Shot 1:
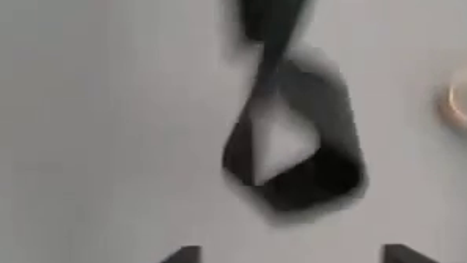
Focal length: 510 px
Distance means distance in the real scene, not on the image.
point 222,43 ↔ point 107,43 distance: 6.7cm
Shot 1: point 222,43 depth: 31.3cm
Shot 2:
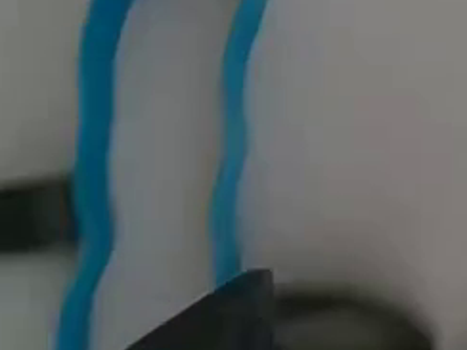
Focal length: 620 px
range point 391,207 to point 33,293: 11.3cm
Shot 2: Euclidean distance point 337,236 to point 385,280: 1.8cm
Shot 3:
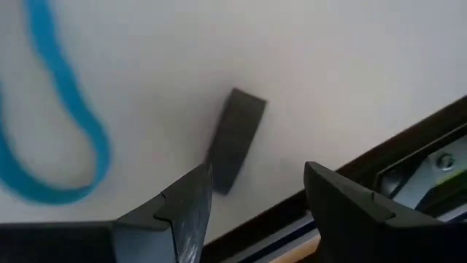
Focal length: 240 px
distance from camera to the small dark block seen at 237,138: 13.5cm
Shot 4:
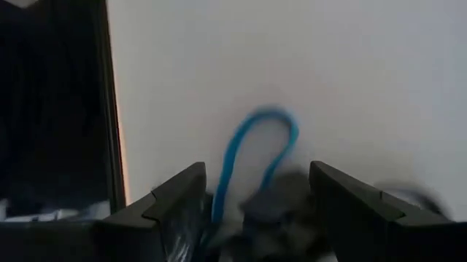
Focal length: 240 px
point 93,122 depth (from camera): 25.0cm
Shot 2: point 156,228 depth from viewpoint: 18.8cm
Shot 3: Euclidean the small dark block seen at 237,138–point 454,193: 13.3cm
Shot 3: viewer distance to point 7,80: 12.0cm
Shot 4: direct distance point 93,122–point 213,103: 14.8cm
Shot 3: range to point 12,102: 12.4cm
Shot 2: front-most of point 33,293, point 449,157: point 449,157
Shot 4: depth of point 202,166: 10.0cm
